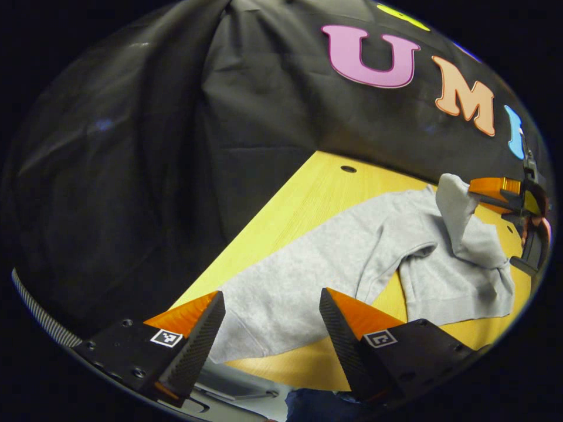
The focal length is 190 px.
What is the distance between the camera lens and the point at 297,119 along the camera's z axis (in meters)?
0.579

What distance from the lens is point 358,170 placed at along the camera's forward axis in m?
0.546

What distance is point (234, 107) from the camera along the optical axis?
0.524 meters

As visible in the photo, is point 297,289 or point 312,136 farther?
point 312,136

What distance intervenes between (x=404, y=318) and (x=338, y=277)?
122 millimetres

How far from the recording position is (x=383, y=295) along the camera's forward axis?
0.201m

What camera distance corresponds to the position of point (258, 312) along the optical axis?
0.176 meters

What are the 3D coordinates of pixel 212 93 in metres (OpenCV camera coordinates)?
(-0.220, -0.442, 0.473)

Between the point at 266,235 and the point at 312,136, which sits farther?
the point at 312,136

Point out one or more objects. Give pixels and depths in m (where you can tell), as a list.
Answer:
- yellow table (298, 199): 0.378 m
- grey zip-neck sweatshirt (345, 258): 0.254 m
- metal rail (239, 392)

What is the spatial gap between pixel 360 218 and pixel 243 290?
254 mm

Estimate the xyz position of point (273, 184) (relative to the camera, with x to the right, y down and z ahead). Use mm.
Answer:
(-30, -114, 716)

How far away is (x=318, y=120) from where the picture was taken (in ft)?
1.906

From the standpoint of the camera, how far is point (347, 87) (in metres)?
0.458

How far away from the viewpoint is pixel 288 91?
512 mm

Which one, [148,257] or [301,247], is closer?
[301,247]

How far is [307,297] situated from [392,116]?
0.637 m

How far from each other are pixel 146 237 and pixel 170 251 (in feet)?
0.391
